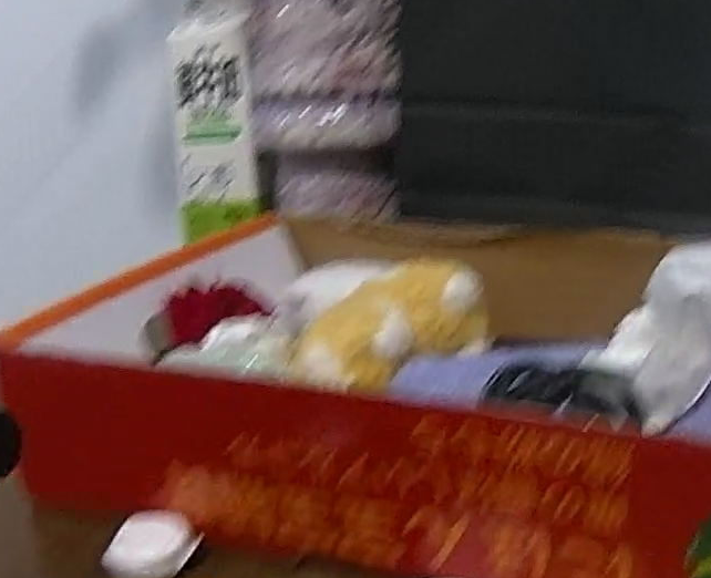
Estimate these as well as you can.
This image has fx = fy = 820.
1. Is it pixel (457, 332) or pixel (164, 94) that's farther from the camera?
That's pixel (164, 94).
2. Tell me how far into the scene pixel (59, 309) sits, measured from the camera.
It's roughly 33.3 centimetres from the lens.
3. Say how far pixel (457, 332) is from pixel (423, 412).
approx 16.3 centimetres
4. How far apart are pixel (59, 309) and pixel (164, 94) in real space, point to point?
Somewhere around 56.7 centimetres.
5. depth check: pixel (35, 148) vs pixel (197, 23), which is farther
Pixel (35, 148) is the farther one.
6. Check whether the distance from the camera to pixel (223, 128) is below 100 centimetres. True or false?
True
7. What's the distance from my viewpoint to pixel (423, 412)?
Around 22.0 centimetres.
